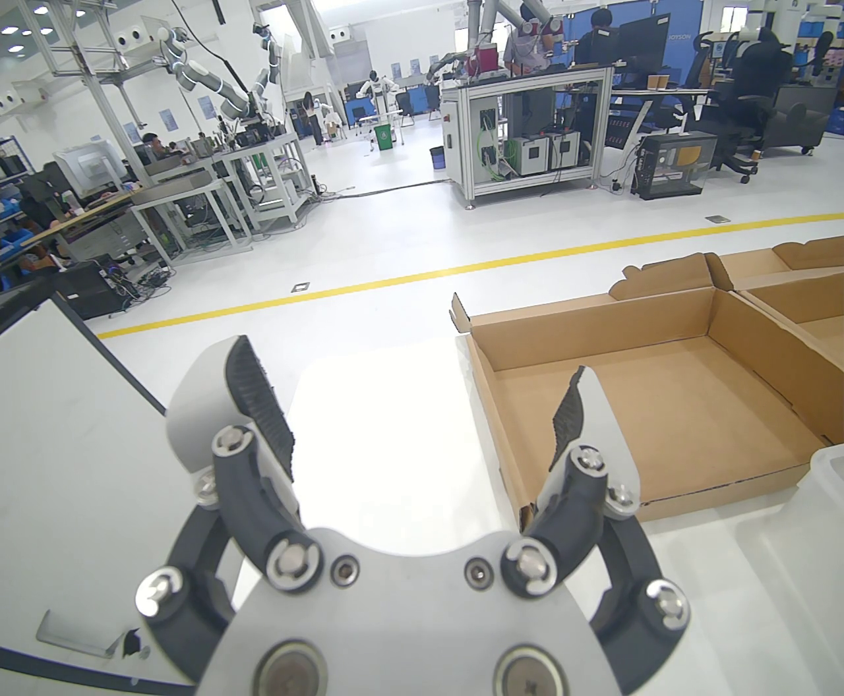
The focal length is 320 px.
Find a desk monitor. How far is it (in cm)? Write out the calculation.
Pixel: (95, 165)
Edges: (84, 143), (98, 189)
Apparent size = sqrt((98 - 84)**2 + (189 - 143)**2) = 48 px
Physical size ~ 44.6 cm
Depth = focal length * physical size / apparent size = 320 * 44.6 / 48 = 297.3 cm
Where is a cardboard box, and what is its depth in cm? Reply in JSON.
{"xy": [725, 405], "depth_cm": 31.2}
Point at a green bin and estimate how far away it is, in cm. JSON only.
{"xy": [382, 131], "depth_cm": 552.5}
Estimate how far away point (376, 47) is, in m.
5.210
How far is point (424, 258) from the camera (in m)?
2.308
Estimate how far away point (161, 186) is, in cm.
304.4
